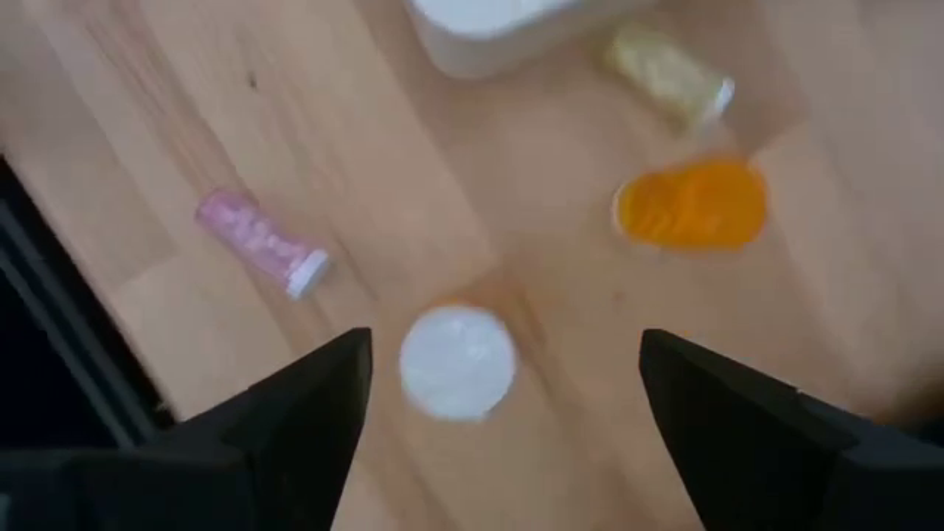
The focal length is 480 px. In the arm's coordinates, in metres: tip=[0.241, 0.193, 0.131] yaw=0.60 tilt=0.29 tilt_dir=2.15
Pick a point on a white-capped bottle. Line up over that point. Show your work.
White-capped bottle: at (459, 362)
Spot straight below the gripper: (489, 283)
Gap right in the image: about -0.015 m
Gap up in the image: about -0.024 m
Image right, in the arm's axes = (cos(yaw), sin(yaw)) = (cos(0.60), sin(0.60)) = (0.825, 0.565)
Image up, in the arm's axes = (-sin(yaw), cos(yaw)) = (-0.565, 0.825)
Move = gap right * image right + gap up * image up = -0.015 * (0.825, 0.565) + (-0.024) * (-0.565, 0.825) = (0.001, -0.028) m
Target = tip + move = (0.241, 0.193) + (0.001, -0.028) = (0.242, 0.165) m
Length of the move = sqrt(0.001^2 + (-0.028)^2) = 0.028 m
Lined up already (within 0.02 m)? 0.028 >= 0.02, so no
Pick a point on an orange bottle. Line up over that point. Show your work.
Orange bottle: at (692, 204)
Spot straight below the gripper: (489, 283)
Gap right in the image: about 0.082 m
Gap up in the image: about 0.038 m
Image right, in the arm's axes = (cos(yaw), sin(yaw)) = (cos(0.60), sin(0.60)) = (0.825, 0.565)
Image up, in the arm's axes = (-sin(yaw), cos(yaw)) = (-0.565, 0.825)
Move = gap right * image right + gap up * image up = 0.082 * (0.825, 0.565) + 0.038 * (-0.565, 0.825) = (0.046, 0.078) m
Target = tip + move = (0.241, 0.193) + (0.046, 0.078) = (0.287, 0.271) m
Length of the move = sqrt(0.046^2 + 0.078^2) = 0.091 m
Lined up already (within 0.02 m)? 0.091 >= 0.02, so no
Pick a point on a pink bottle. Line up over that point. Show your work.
Pink bottle: at (261, 244)
Spot straight below the gripper: (489, 283)
Gap right in the image: about -0.110 m
Gap up in the image: about 0.022 m
Image right, in the arm's axes = (cos(yaw), sin(yaw)) = (cos(0.60), sin(0.60)) = (0.825, 0.565)
Image up, in the arm's axes = (-sin(yaw), cos(yaw)) = (-0.565, 0.825)
Move = gap right * image right + gap up * image up = -0.110 * (0.825, 0.565) + 0.022 * (-0.565, 0.825) = (-0.103, -0.044) m
Target = tip + move = (0.241, 0.193) + (-0.103, -0.044) = (0.138, 0.149) m
Length of the move = sqrt((-0.103)^2 + (-0.044)^2) = 0.112 m
Lined up already (within 0.02 m)? 0.112 >= 0.02, so no
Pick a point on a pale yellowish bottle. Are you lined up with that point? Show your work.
Pale yellowish bottle: at (667, 74)
Spot straight below the gripper: (489, 283)
Gap right in the image: about 0.089 m
Gap up in the image: about 0.106 m
Image right, in the arm's axes = (cos(yaw), sin(yaw)) = (cos(0.60), sin(0.60)) = (0.825, 0.565)
Image up, in the arm's axes = (-sin(yaw), cos(yaw)) = (-0.565, 0.825)
Move = gap right * image right + gap up * image up = 0.089 * (0.825, 0.565) + 0.106 * (-0.565, 0.825) = (0.014, 0.138) m
Target = tip + move = (0.241, 0.193) + (0.014, 0.138) = (0.255, 0.331) m
Length of the move = sqrt(0.014^2 + 0.138^2) = 0.139 m
Lined up (within 0.02 m)? 0.139 >= 0.02, so no
